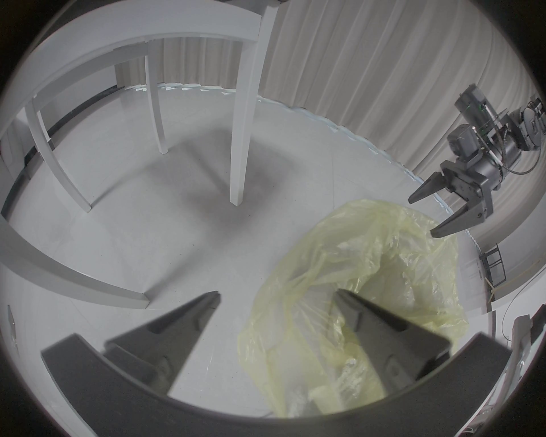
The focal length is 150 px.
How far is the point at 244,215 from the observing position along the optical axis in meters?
0.39

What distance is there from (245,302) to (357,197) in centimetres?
57.3

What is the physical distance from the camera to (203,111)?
0.68 m

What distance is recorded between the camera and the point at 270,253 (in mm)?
355

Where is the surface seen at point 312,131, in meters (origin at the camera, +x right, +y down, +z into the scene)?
(0.245, -0.547, 0.820)

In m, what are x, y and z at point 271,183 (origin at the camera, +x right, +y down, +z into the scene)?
(-0.007, -0.119, 0.480)

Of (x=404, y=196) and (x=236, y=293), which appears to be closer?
(x=236, y=293)

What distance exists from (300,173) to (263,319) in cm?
48.4

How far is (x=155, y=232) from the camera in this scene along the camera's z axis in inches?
11.91

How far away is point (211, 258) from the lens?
313 millimetres

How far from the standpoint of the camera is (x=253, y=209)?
408 millimetres

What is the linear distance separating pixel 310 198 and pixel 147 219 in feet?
1.62

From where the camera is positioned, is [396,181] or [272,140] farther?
[396,181]

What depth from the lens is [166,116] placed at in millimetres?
590

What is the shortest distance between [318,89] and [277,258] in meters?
1.17

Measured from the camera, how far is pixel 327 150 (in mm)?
721

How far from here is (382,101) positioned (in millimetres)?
722

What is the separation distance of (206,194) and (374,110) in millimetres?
1248

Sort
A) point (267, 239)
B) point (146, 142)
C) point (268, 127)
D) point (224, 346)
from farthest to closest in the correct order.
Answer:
point (268, 127) > point (146, 142) > point (267, 239) > point (224, 346)

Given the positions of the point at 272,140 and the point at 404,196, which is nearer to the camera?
the point at 272,140

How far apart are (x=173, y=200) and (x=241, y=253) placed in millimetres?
241

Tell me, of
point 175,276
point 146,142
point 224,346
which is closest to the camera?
point 224,346

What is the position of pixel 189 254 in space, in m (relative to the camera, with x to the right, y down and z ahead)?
(-0.192, 0.081, 0.302)
